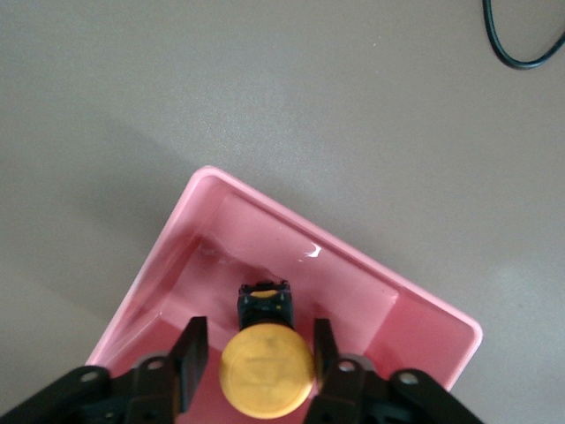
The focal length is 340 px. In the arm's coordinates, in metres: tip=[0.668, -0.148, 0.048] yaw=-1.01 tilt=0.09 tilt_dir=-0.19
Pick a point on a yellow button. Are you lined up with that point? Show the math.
Yellow button: at (265, 369)
Where the gripper would land: (262, 337)
Gap right in the image ≈ 0.001 m
Gap up in the image ≈ 0.000 m
Image right, in the arm's axes = (cos(yaw), sin(yaw)) = (cos(-1.01), sin(-1.01)) = (0.532, -0.847)
Image up, in the arm's axes = (-sin(yaw), cos(yaw)) = (0.847, 0.532)
Move = gap right · image right + gap up · image up = 0.001 · (0.532, -0.847) + 0.000 · (0.847, 0.532) = (0.001, -0.001) m
New position = tip + move = (0.668, -0.148) + (0.001, -0.001) = (0.669, -0.149) m
Distance to move = √(0.001² + (-0.001)²) = 0.001 m
Lined up (within 0.02 m)? 0.001 < 0.02, so yes
